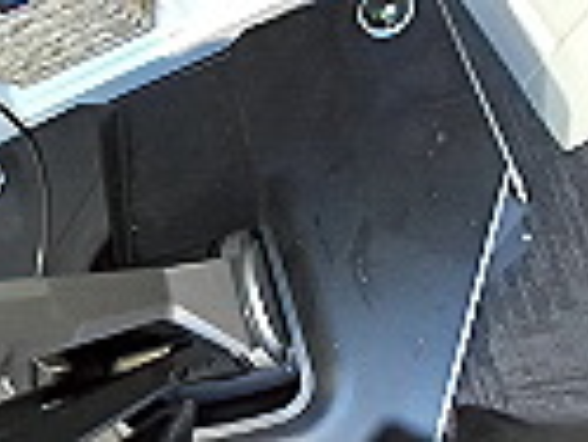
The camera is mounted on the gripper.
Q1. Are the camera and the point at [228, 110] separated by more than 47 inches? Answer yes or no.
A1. no

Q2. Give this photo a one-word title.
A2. Closeup

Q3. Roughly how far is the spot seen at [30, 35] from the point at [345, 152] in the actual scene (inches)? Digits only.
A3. 21.0

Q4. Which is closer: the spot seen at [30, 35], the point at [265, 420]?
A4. point at [265, 420]

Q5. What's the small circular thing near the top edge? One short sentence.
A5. It looks like a round fitting with a pale ring and a dark middle, but its exact purpose isn't clear.

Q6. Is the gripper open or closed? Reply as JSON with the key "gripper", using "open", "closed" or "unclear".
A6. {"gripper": "unclear"}

